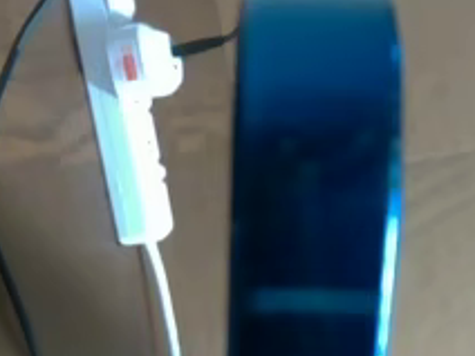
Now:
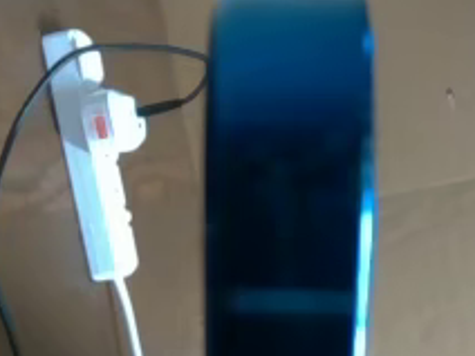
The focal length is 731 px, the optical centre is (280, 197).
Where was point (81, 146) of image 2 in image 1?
[108, 89]
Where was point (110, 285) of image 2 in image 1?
[141, 249]
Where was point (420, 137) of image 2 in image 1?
out of view
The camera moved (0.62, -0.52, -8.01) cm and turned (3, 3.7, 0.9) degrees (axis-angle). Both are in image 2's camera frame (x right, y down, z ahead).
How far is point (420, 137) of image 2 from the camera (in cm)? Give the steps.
Match in image 1: out of view, so can't triangulate
Estimated depth ≈ 97.6 cm
